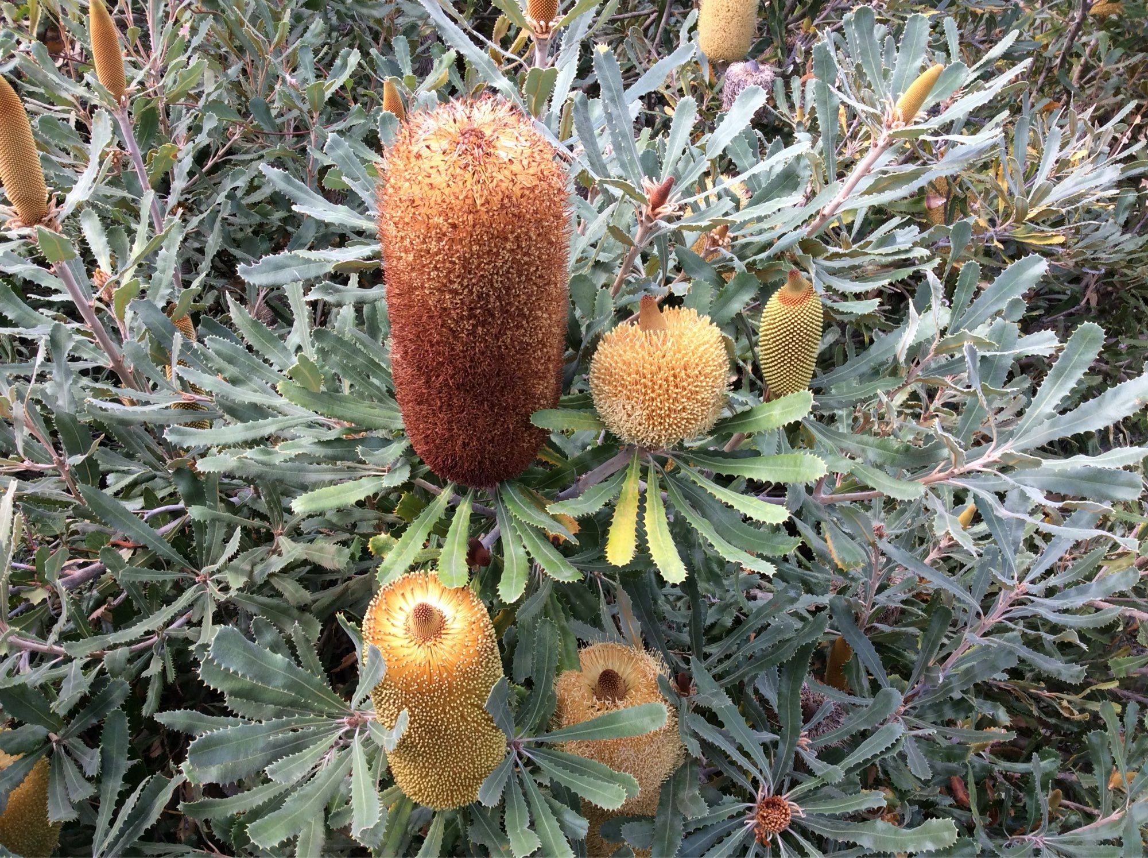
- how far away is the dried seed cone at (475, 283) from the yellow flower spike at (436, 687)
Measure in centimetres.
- Approximately 19 centimetres
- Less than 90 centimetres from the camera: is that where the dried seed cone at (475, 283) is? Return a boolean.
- True
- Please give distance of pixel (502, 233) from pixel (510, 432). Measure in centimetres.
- Approximately 11 centimetres
